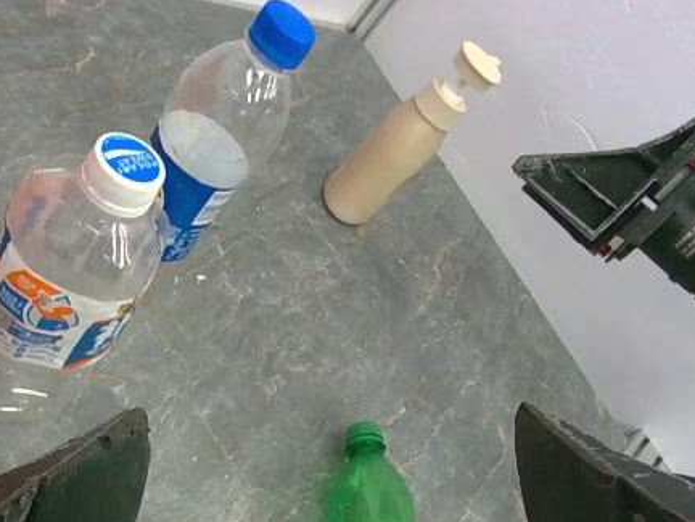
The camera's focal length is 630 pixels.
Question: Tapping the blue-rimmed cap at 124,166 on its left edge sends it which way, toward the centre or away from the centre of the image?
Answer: toward the centre

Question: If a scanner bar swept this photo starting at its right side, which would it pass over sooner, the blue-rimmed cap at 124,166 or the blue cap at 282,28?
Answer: the blue cap

